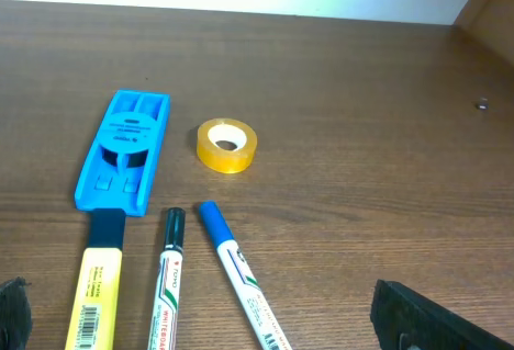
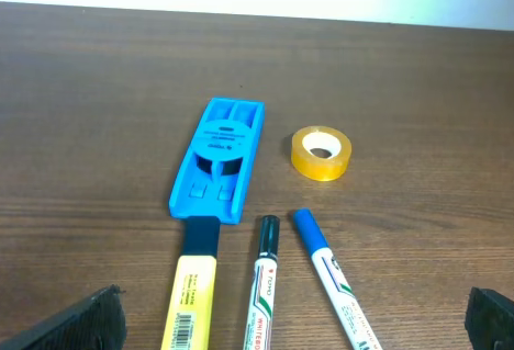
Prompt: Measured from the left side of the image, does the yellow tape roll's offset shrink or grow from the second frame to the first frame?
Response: shrink

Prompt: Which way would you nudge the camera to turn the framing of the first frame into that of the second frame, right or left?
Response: left

